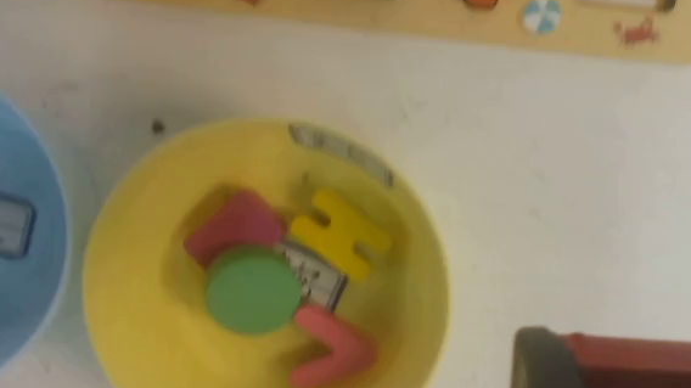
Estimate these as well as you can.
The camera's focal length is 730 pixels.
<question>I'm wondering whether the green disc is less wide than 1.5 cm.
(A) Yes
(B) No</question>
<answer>(B)</answer>
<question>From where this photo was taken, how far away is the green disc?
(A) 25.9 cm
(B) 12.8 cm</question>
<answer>(A)</answer>
